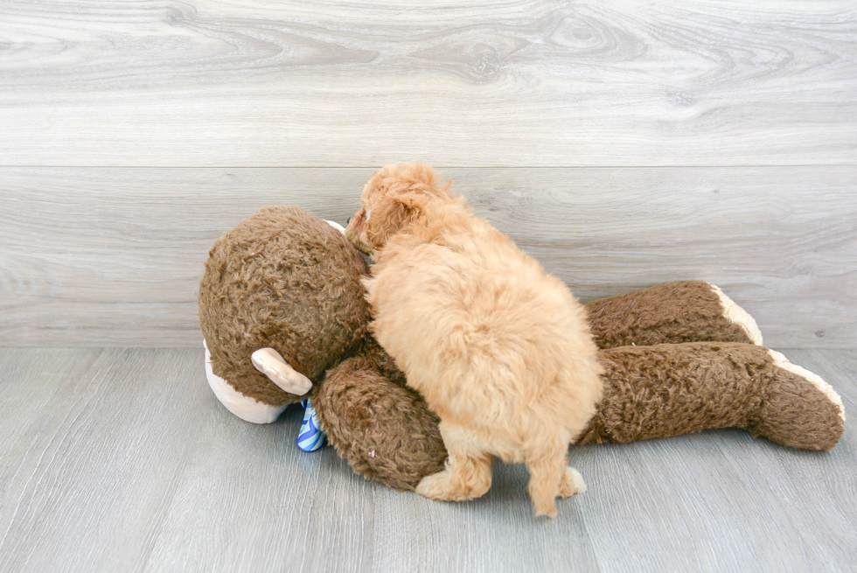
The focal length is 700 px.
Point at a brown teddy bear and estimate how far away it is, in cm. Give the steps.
Position in the image: (396, 435)
Edge pixels: (204, 325), (838, 395)
Apparent size = sqrt((838 - 204)**2 + (395 - 325)**2) = 638 px
Actual size ~ 56.0 cm
Depth = focal length * actual size / apparent size = 700 * 56.0 / 638 = 61.4 cm
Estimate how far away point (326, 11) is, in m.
0.65
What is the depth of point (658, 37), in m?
0.66
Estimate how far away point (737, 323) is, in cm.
69.2
